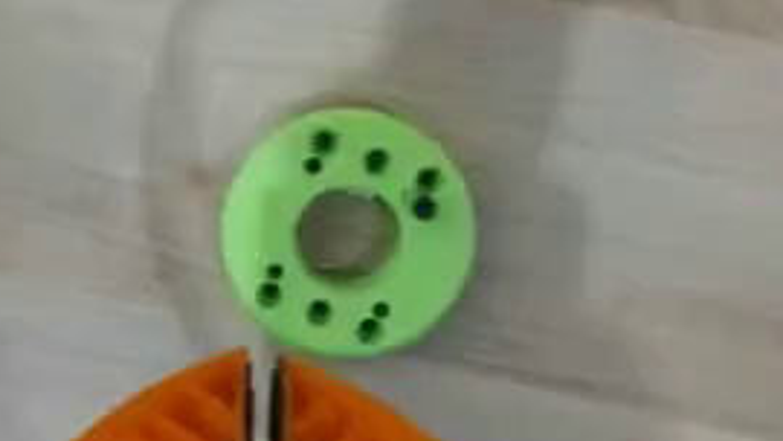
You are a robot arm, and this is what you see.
### What distance is the green round disc from the camera at (centimetres)? Return JSON.
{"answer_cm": 37.9}

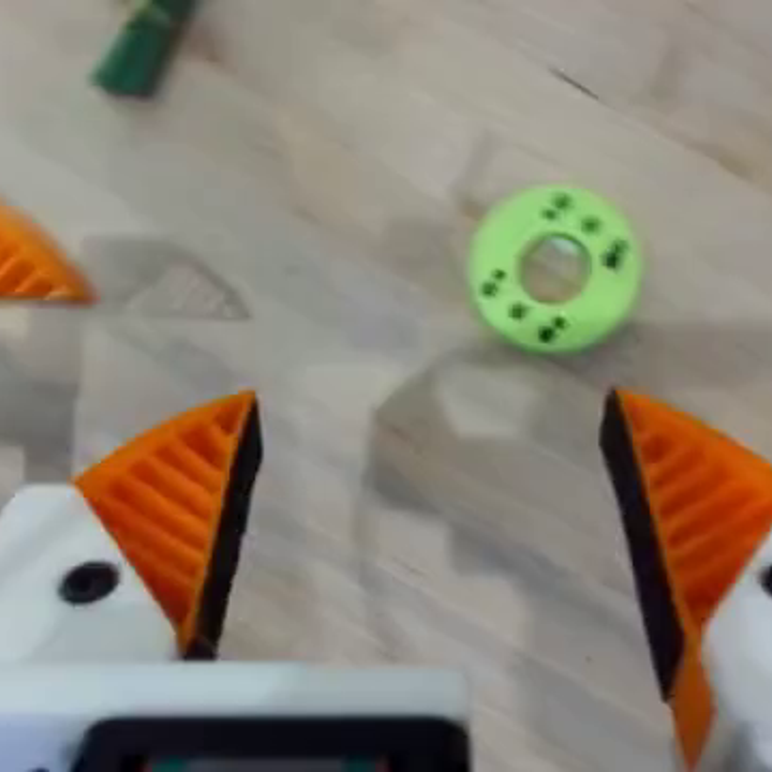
### What distance is the green round disc from the camera at (centimetres)? Return JSON.
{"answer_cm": 40.5}

